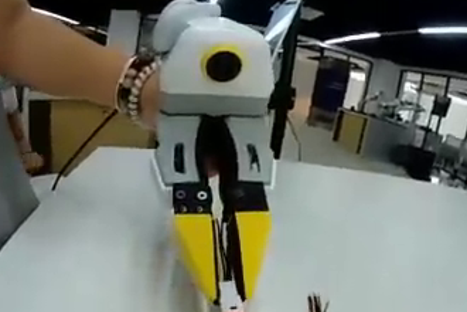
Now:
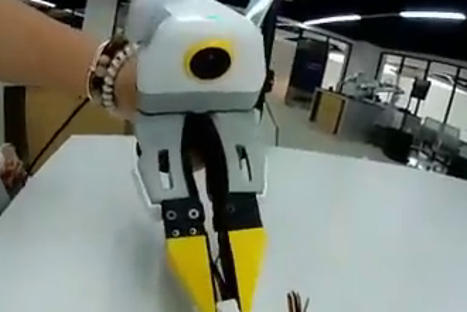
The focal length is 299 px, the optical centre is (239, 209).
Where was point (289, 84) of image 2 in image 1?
[311, 104]
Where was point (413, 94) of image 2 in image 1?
[434, 111]
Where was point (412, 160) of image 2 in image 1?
[434, 179]
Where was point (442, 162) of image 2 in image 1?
[464, 180]
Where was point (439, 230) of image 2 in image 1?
[457, 242]
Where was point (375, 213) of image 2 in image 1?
[393, 225]
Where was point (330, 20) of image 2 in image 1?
[350, 38]
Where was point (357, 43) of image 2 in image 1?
[377, 61]
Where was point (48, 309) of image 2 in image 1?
[64, 303]
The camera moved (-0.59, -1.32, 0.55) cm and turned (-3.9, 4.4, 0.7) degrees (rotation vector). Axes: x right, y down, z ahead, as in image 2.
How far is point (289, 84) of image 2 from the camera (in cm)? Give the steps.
Same point in image 1: (311, 104)
Lens distortion: too large to triangulate
Depth by eye ≈ 547.5 cm
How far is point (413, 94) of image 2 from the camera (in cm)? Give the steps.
Same point in image 1: (434, 111)
Lens distortion: too large to triangulate
Depth by eye ≈ 402.6 cm
